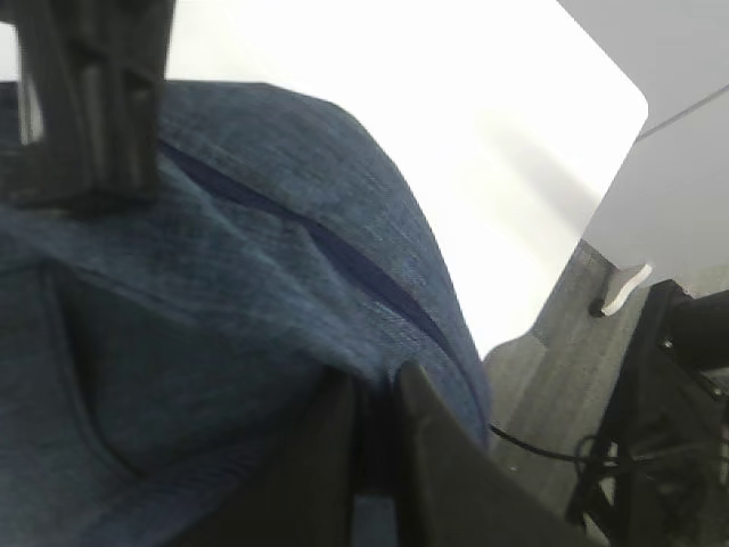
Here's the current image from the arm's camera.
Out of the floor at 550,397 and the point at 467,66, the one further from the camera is the floor at 550,397.
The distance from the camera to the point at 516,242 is 54.9 cm.
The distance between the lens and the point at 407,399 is 10.0 cm.
